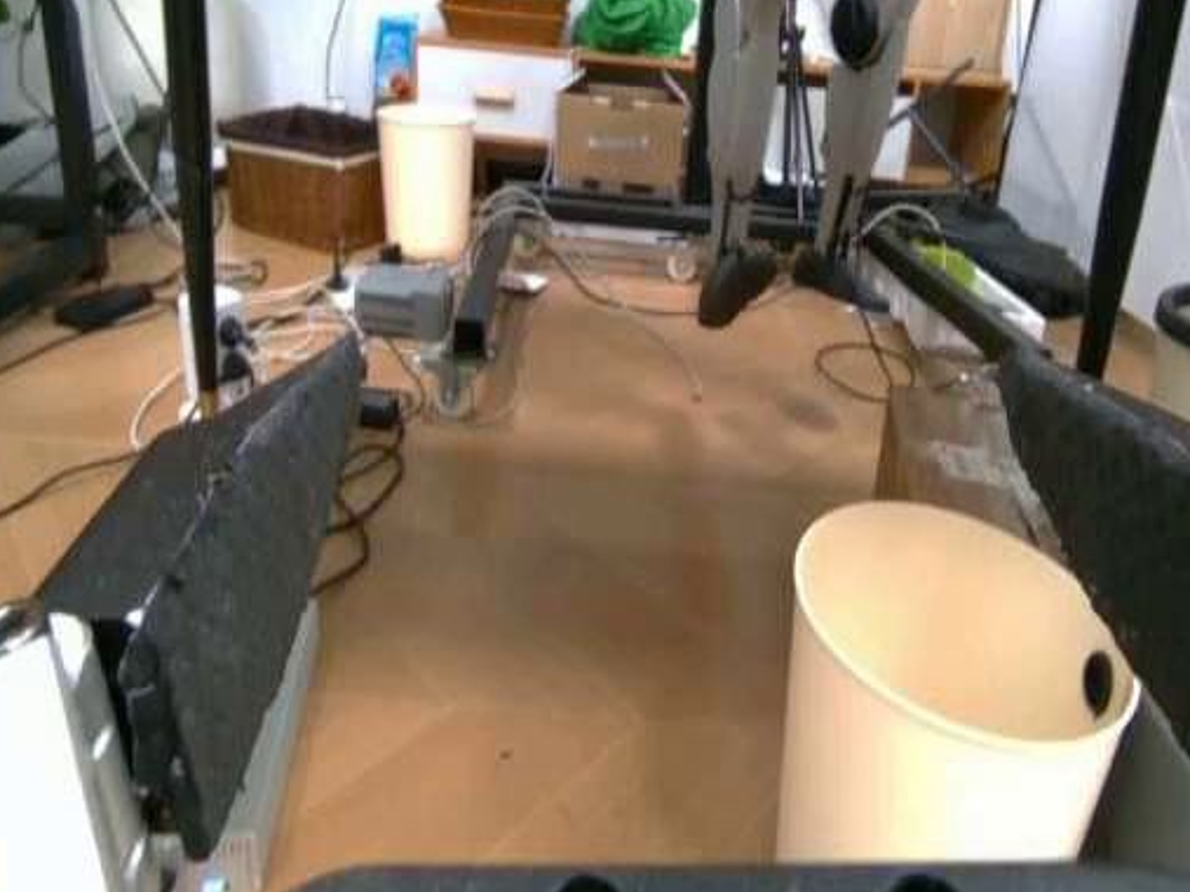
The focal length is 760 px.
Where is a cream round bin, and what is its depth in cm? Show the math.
Position in the image: (423, 137)
Edge pixels: (383, 181), (470, 181)
Size in the image = 470 - 383 = 87 px
True size ~ 20.8 cm
Distance from the camera = focal length * true size / size in the image = 760 * 20.8 / 87 = 181.7 cm
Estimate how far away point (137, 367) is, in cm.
134.4
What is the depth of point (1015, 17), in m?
2.233
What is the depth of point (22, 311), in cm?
146.6
